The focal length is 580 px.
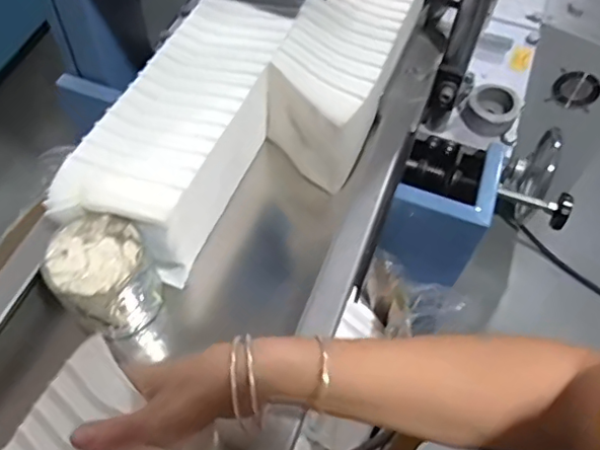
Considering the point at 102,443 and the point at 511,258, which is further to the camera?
the point at 511,258

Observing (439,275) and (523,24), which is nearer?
(439,275)

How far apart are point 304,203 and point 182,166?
21.7 centimetres

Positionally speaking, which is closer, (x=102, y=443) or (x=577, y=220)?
(x=102, y=443)

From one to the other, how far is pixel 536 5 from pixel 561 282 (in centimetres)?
84.9

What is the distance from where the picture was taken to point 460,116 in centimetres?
89.9

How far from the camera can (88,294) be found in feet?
1.574

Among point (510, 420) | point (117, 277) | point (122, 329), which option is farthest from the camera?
point (122, 329)

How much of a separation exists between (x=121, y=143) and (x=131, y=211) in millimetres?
75

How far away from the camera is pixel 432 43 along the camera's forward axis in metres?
0.800

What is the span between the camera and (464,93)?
912mm

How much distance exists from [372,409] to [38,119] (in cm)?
176.3

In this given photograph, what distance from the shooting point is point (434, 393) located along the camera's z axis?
0.366 m

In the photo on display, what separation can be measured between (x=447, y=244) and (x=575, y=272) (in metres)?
0.992

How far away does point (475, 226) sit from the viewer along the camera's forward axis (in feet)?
2.528

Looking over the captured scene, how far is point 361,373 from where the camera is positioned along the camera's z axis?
37.4 cm

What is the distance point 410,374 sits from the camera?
370 mm

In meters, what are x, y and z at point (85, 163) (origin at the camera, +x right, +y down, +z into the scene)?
(-0.193, -0.055, 0.522)

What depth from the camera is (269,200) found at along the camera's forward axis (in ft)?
2.612

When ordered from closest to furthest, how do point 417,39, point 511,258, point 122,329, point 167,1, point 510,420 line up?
1. point 510,420
2. point 122,329
3. point 417,39
4. point 167,1
5. point 511,258

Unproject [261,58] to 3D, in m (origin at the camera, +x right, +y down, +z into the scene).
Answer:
(-0.040, -0.174, 0.604)

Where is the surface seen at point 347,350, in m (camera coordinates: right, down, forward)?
(0.031, 0.084, 0.387)

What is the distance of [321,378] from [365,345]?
0.037m
